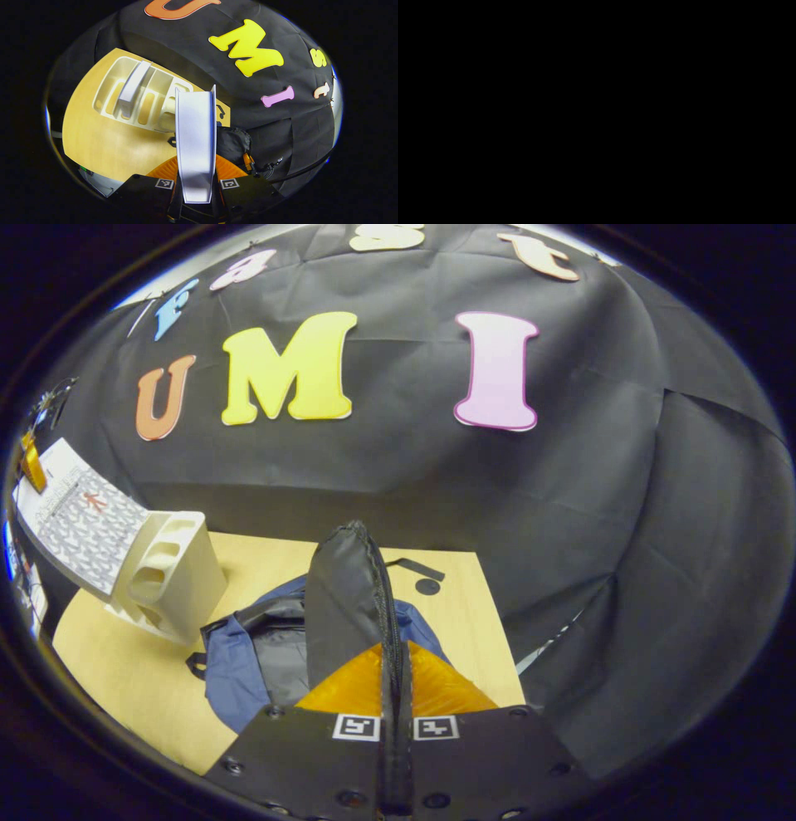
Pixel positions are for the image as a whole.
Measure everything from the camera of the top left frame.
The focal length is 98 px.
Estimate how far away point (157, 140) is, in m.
0.43
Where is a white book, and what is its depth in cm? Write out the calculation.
Pixel: (195, 137)
Edges: (176, 144), (216, 144)
Apparent size = 216 − 176 = 40 px
Actual size ≈ 4.1 cm
Depth = focal length × actual size ÷ apparent size = 98 × 4.1 ÷ 40 = 10.0 cm
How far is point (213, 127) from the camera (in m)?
0.10
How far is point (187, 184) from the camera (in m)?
0.09
